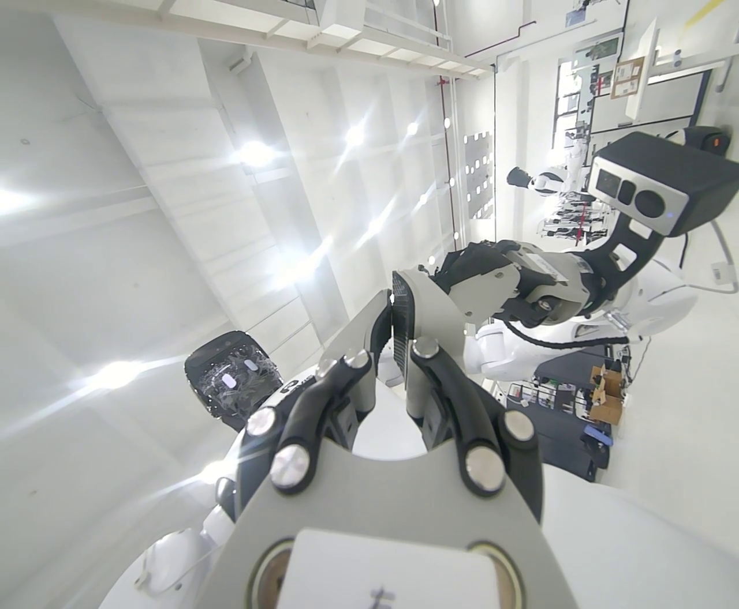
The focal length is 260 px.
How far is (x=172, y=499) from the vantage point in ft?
12.37

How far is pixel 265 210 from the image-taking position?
166.47 inches

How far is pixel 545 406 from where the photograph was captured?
13.313 ft

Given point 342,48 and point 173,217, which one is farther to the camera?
point 342,48

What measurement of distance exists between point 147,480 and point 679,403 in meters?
6.12

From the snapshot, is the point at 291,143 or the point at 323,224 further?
the point at 323,224

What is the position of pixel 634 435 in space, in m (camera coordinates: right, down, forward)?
(2.594, 1.611, 2.745)

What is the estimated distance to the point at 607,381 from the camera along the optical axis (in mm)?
3557

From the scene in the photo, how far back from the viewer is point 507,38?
5.04 metres

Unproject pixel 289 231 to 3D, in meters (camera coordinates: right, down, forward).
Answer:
(-1.810, -0.947, 4.549)

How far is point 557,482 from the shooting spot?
0.954ft

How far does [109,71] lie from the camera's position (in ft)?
9.21

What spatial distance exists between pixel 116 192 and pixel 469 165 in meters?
6.84

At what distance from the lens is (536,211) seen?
5915mm

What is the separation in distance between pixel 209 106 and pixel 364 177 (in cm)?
253.4

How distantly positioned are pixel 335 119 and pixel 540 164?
4.44 metres

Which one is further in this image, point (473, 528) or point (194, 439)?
point (194, 439)

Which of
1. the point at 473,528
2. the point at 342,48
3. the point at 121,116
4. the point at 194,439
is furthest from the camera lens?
the point at 342,48

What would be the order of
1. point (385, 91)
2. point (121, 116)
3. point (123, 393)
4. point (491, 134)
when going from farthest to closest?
point (491, 134) → point (385, 91) → point (123, 393) → point (121, 116)

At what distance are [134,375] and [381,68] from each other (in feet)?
20.96

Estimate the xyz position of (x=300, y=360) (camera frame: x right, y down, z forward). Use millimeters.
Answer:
(-1857, 1549, 5229)

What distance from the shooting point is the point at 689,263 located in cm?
227.4

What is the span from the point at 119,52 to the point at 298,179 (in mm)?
2242
